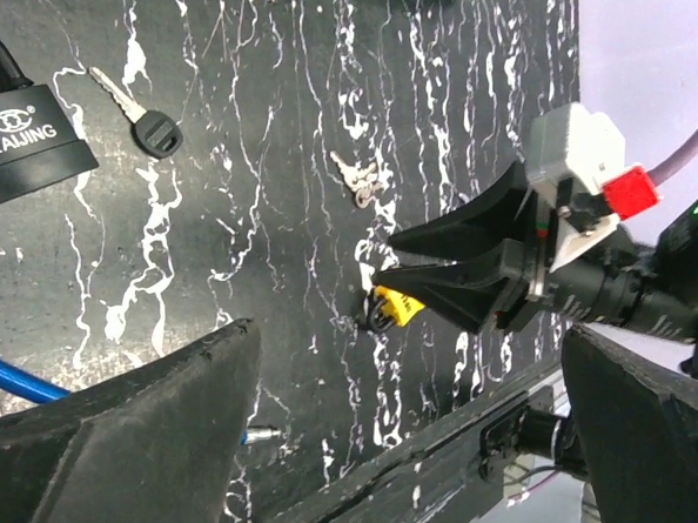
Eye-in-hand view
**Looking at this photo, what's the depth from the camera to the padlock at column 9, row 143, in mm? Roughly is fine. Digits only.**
247

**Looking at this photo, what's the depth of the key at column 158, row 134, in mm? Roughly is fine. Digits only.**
322

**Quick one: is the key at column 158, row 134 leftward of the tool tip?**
yes

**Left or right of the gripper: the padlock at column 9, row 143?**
left

